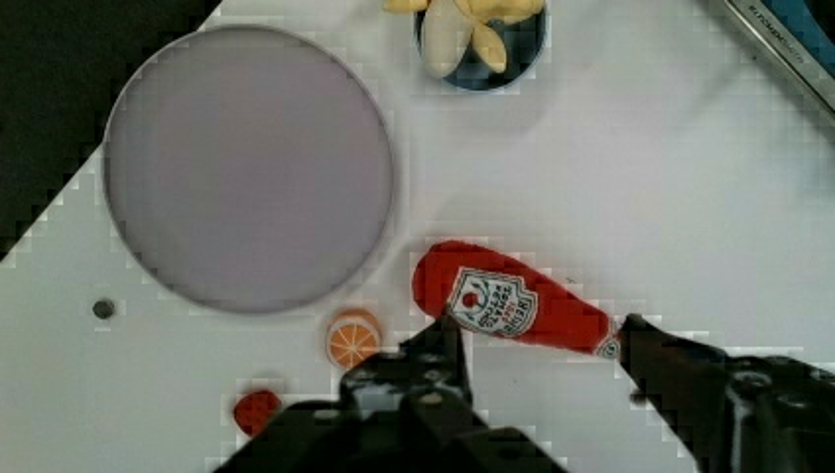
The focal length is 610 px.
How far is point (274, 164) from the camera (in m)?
0.53
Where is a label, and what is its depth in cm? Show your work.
Pixel: (491, 302)
Endpoints: (451, 296), (536, 310)
Apparent span = sqrt((536 - 451)**2 + (310 - 296)**2) = 86 px
Real span ~ 7.0 cm
Depth = focal length * real span / apparent span = 610 * 7.0 / 86 = 49.7 cm
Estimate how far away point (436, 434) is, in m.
0.10
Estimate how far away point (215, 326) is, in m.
0.54
